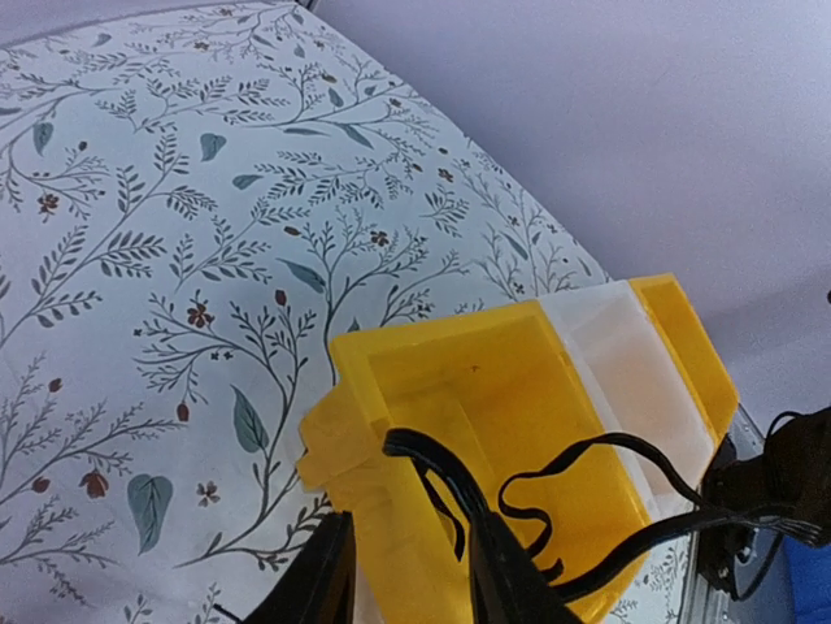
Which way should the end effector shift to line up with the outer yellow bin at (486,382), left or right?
right
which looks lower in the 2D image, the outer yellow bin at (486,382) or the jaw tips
the jaw tips
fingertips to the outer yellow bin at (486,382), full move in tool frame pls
4.0 cm to the right / 5.4 cm down / 13.6 cm forward
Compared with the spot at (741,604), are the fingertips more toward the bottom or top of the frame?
top
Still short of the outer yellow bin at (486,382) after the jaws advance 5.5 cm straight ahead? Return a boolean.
true
